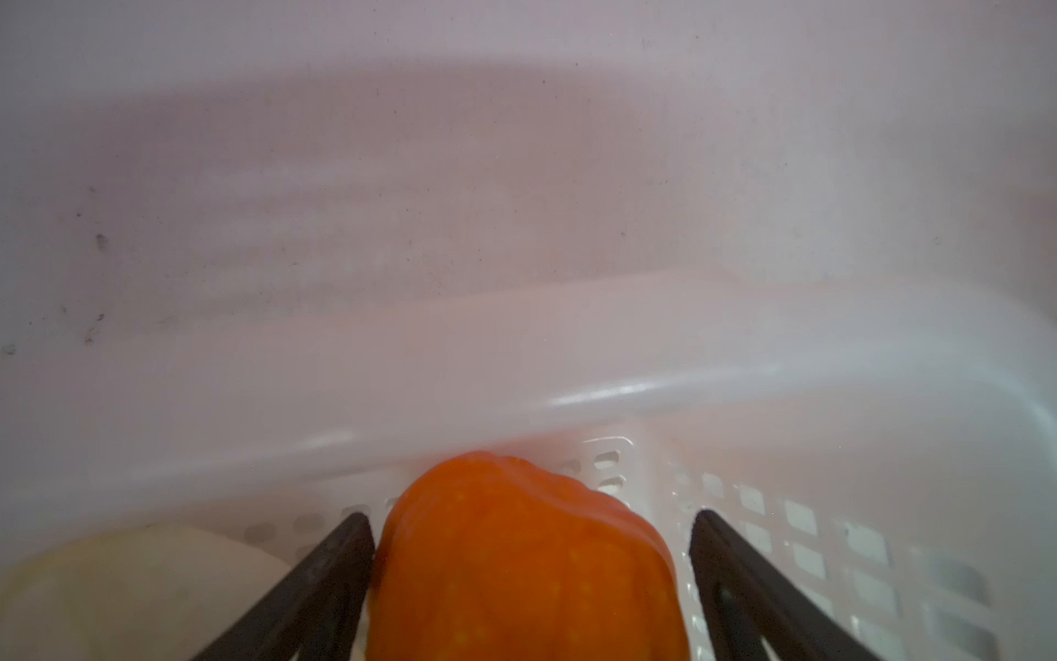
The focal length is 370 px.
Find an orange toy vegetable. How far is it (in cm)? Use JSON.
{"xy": [519, 565], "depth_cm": 6.8}
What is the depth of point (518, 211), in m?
0.150
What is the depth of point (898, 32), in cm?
18.3
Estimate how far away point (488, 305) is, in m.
0.146
